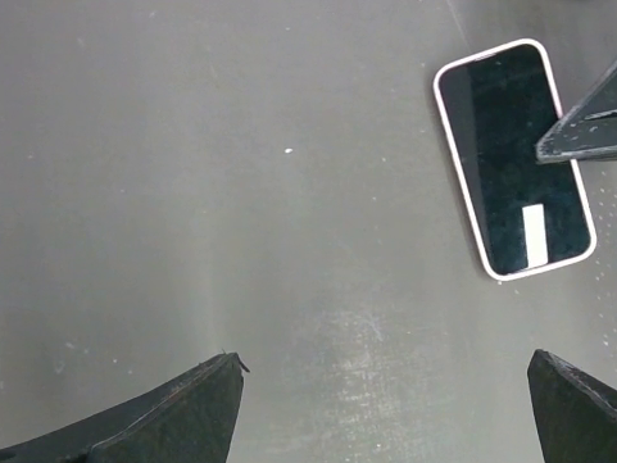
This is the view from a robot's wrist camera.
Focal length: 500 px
From the fingertips, the distance to the phone located at (497, 98) comes to 27.2cm.
